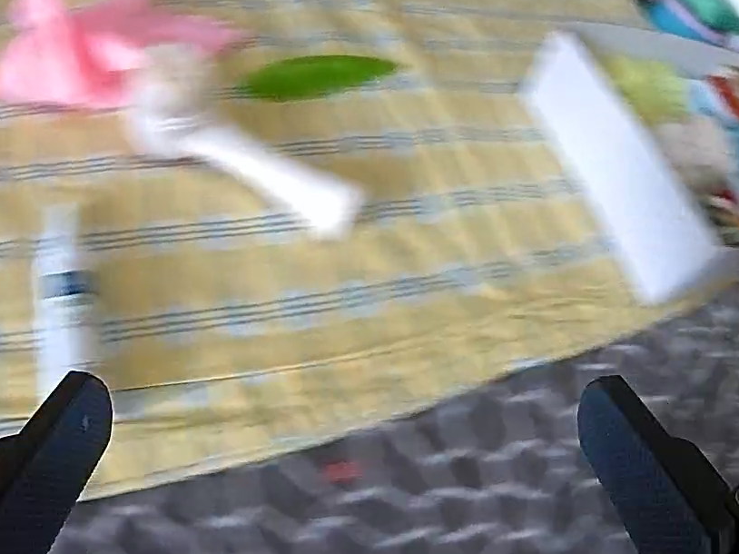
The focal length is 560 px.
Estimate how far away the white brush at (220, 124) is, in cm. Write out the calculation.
Real size ≈ 12.1 cm
Endpoints: (131, 83), (363, 191)
Apparent size = √((363 - 131)² + (191 - 83)²) = 256 px
Depth = focal length × real size / apparent size = 560 × 12.1 / 256 = 26.5 cm
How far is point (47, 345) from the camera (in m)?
0.20
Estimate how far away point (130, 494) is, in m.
0.19
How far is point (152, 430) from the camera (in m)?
0.20
